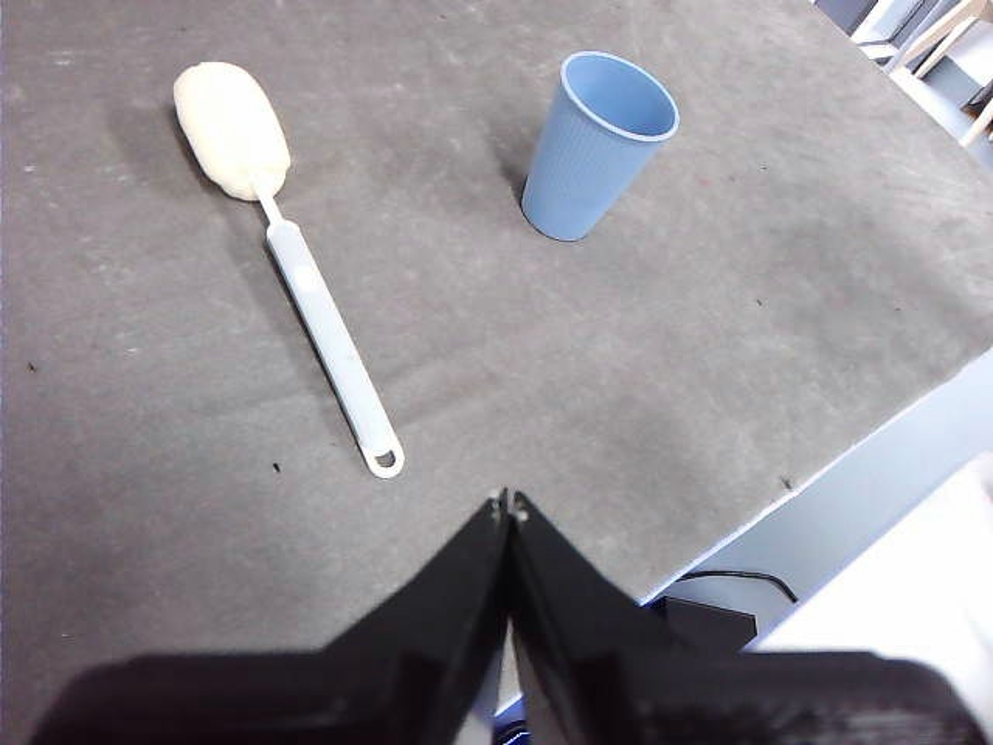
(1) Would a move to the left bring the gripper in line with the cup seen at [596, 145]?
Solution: no
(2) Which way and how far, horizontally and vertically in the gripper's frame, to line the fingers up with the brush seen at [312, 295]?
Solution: Move 11.0 cm to the left and 2.6 cm down.
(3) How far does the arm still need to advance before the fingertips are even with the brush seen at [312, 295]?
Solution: 27.1 cm ahead.
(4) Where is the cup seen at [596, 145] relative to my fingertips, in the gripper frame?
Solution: Using the gripper's own axes, the move from the fingertips to the cup seen at [596, 145] is 5.5 cm to the right, 5.1 cm up and 34.7 cm forward.
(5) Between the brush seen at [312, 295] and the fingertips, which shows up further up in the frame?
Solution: In the frame, the brush seen at [312, 295] appears further up.
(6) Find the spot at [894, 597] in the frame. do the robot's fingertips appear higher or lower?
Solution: The robot's fingertips are higher in the frame.
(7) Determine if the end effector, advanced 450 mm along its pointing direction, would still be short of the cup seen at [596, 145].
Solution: no
